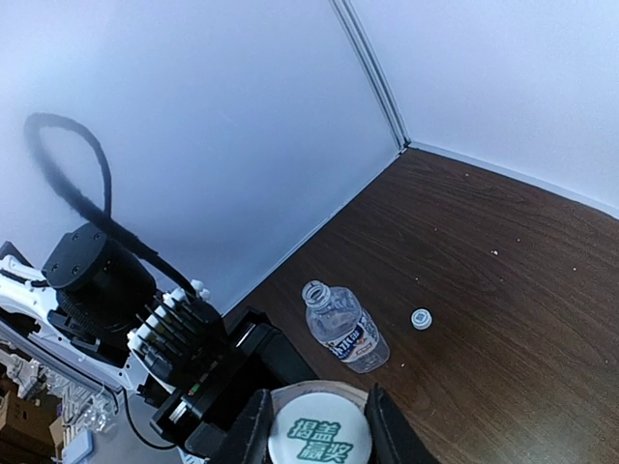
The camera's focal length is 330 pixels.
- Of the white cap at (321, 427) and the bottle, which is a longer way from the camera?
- The bottle
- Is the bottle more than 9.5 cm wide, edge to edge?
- No
